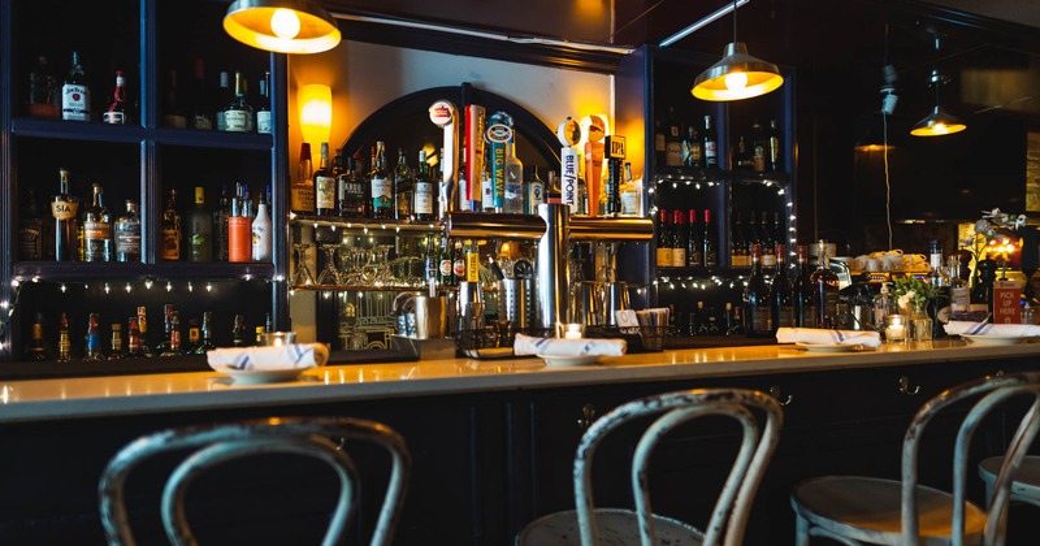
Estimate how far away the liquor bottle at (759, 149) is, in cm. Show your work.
Opposite edges: (759, 120), (758, 172)
Real size ≈ 29.9 cm
Apparent size = sqrt((759 - 758)^2 + (172 - 120)^2) = 52 px
Focal length ≈ 670 px
Depth = focal length * real size / apparent size = 670 * 29.9 / 52 = 385.2 cm
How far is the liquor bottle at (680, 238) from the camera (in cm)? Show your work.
Opposite edges: (678, 210), (679, 267)
Real size ≈ 31.8 cm
Apparent size = sqrt((679 - 678)^2 + (267 - 210)^2) = 57 px
Depth = focal length * real size / apparent size = 670 * 31.8 / 57 = 373.8 cm
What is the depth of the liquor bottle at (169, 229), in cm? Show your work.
Opposite edges: (171, 188), (170, 261)
Real size ≈ 30.6 cm
Apparent size = sqrt((171 - 170)^2 + (261 - 188)^2) = 73 px
Depth = focal length * real size / apparent size = 670 * 30.6 / 73 = 280.8 cm
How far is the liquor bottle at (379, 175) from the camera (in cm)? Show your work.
Opposite edges: (381, 141), (381, 219)
Real size ≈ 36.6 cm
Apparent size = 219 - 141 = 78 px
Depth = focal length * real size / apparent size = 670 * 36.6 / 78 = 314.4 cm
